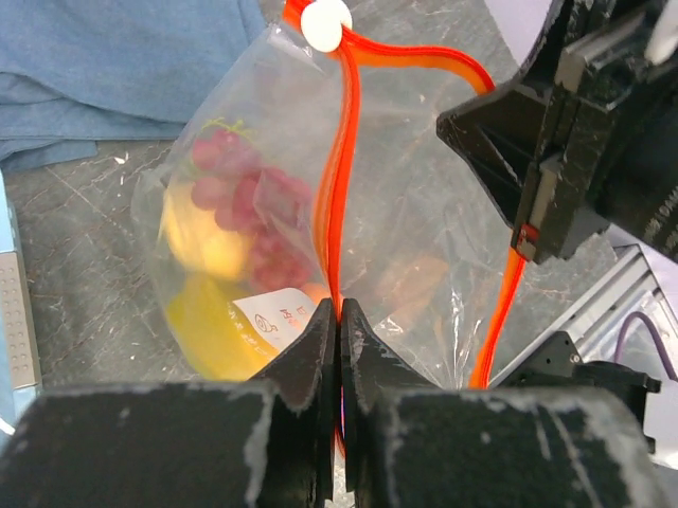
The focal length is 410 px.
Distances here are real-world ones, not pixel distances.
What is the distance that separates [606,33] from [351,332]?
0.320ft

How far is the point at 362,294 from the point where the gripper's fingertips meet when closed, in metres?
0.268

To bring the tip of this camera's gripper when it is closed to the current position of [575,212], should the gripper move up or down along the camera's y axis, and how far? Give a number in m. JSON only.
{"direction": "up", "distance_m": 0.032}

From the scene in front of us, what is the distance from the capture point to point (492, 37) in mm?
557

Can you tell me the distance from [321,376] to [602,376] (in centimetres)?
37.1

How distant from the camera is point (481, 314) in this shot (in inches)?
18.53

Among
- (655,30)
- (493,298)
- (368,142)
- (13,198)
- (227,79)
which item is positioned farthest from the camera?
(493,298)

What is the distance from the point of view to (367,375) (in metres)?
0.082

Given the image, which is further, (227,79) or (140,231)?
(227,79)

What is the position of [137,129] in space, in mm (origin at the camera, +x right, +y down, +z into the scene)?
(-177, -105, 348)

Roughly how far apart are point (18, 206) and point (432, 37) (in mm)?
474

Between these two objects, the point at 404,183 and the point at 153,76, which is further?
the point at 404,183

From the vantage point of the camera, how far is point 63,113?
1.028ft

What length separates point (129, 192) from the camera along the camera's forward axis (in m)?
0.346

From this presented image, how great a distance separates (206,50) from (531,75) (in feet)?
1.086

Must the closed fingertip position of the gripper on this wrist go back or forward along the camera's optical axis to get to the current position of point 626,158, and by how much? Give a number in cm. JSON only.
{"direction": "back", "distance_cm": 3.3}

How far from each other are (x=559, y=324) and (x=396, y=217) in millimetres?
261

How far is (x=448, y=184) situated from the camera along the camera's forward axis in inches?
19.04

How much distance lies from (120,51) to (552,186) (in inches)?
14.35

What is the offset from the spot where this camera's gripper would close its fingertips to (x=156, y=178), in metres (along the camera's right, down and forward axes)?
(-0.158, -0.083, 0.200)

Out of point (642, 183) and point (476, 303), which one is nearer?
point (642, 183)

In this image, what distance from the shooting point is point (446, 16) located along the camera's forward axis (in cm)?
52.9

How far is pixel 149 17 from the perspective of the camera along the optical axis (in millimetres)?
363

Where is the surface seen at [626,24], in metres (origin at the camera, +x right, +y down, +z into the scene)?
(0.068, -0.056, 0.100)

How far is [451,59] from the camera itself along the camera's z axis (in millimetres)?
171

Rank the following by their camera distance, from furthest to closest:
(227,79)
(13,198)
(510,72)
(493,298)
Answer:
1. (510,72)
2. (493,298)
3. (227,79)
4. (13,198)

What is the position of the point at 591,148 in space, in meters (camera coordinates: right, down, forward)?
(0.067, -0.029, 0.112)
